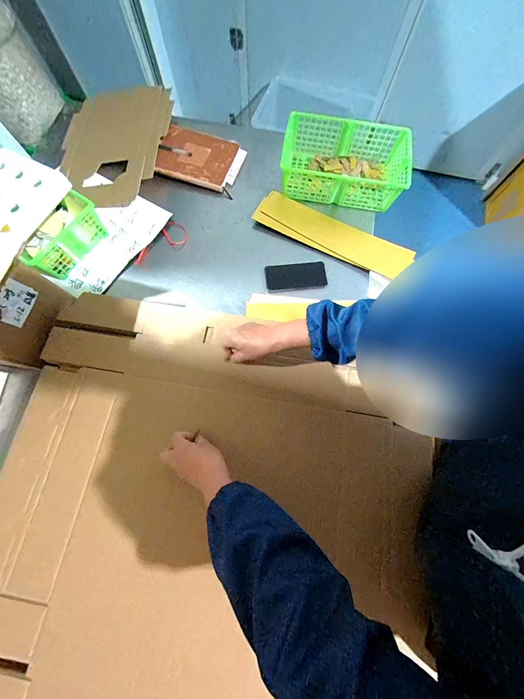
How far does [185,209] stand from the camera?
705mm

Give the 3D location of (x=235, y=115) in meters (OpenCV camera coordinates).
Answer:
(-0.165, -1.464, 1.547)

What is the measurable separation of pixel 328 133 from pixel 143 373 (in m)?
0.82

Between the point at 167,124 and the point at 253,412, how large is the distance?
0.86 meters

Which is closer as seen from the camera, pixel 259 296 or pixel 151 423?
pixel 151 423

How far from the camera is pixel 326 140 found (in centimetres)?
71.9

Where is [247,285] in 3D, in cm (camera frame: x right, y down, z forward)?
(-3.8, -16.9, 65.5)

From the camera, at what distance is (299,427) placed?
501 millimetres

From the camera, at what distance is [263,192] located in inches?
29.00

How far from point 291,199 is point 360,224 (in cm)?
23.0

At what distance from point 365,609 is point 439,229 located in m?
1.75

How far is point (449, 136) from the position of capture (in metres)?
1.49

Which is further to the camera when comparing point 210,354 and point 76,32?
point 76,32

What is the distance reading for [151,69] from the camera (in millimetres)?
1344

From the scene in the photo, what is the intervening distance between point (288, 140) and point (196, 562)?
3.363 feet

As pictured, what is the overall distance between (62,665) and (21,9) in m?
2.44

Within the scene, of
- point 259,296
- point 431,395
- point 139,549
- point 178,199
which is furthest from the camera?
point 178,199

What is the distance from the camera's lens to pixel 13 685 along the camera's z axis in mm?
369

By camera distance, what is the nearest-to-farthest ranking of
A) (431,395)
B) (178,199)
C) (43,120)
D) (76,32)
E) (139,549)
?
(139,549) < (431,395) < (178,199) < (76,32) < (43,120)

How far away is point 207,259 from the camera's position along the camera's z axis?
2.256 feet

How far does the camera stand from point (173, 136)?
0.74 meters

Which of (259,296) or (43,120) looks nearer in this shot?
(259,296)

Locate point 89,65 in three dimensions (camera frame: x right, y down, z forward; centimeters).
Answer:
(-95.1, -156.7, 136.3)
